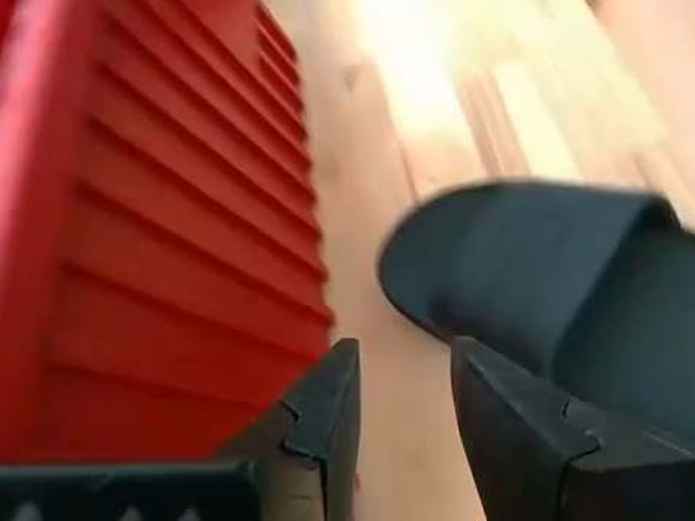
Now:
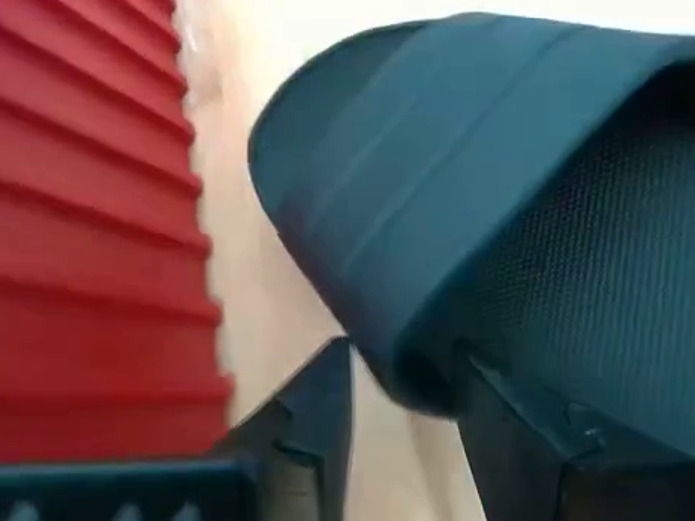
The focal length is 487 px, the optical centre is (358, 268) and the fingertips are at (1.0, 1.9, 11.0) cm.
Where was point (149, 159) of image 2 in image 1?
[292, 249]
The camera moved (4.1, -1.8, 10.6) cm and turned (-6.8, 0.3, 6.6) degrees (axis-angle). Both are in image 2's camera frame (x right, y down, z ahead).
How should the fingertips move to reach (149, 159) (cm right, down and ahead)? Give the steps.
Match in image 1: (292, 249)
Lens distortion: small
Corrected for the turn = (292, 249) rotated by (6.8, -0.3, -6.6) degrees = (284, 199)
Disparity in x = 284 − 149 = 135 px
Pixels from centre = 284 − 358 = -74 px
Depth = (focal length × move right − pixels from centre × move ahead) / disparity = (487 × 4.1 − (-74) × 10.6) / 135 = (1996.7 − (-784.4)) / 135 = 2781.1 / 135 = 20.6 cm
Right of the camera = (x − centre x) × depth / focal length = (149 − 358) × 20.6 / 487 = -8.8 cm
Down from the camera = (y − centre y) × depth / focal length = (159 − 268) × 20.6 / 487 = -4.6 cm
From the fingertips = (right, down, depth) − fingertips = (-8.8, -4.6, 20.6) − (1.0, 1.9, 11.0) = (-9.8, -6.5, 9.6) cm
Would closing now pinch that exact spot? no
